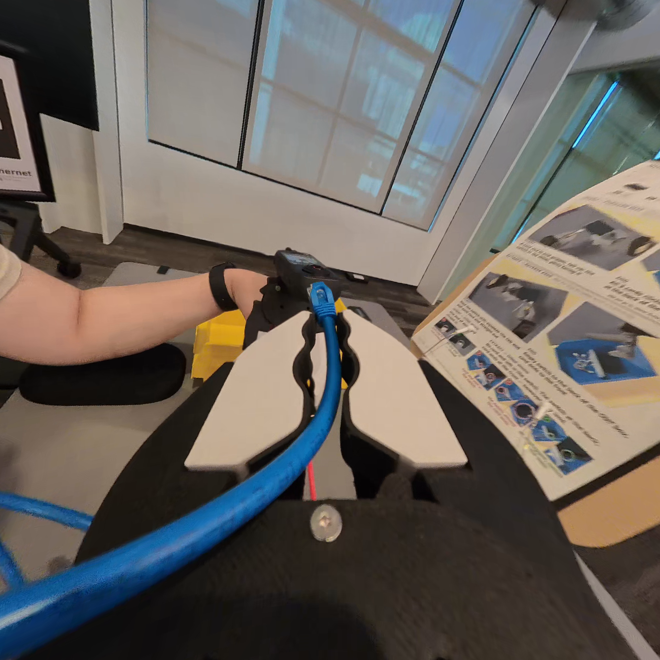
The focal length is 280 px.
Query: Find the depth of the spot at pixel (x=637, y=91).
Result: The z-distance from the camera to the spot at pixel (x=637, y=91) is 310.1 cm.
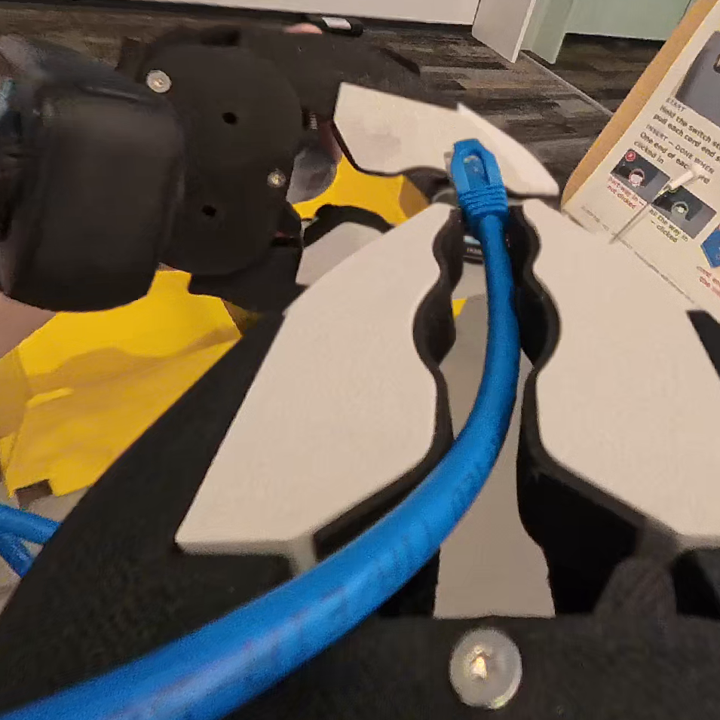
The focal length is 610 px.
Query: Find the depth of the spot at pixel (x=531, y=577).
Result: The z-distance from the camera to the spot at pixel (x=531, y=577) is 40.2 cm.
